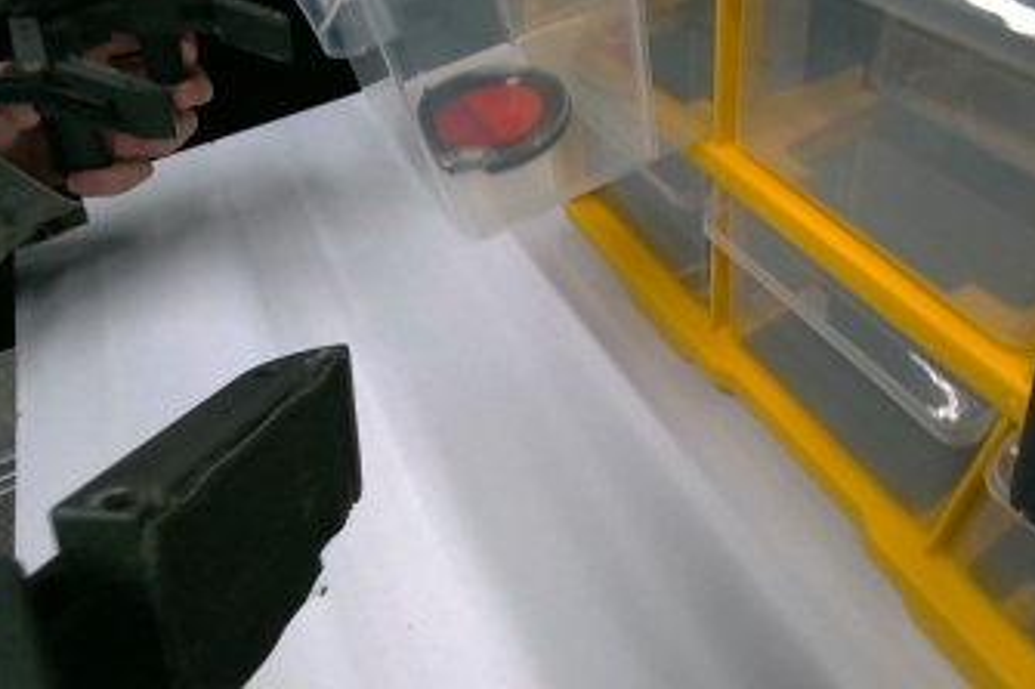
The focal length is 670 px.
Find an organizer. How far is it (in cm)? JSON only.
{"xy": [903, 387], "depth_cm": 18.7}
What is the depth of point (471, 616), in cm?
24.9
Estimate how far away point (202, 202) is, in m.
0.445
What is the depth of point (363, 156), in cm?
46.9
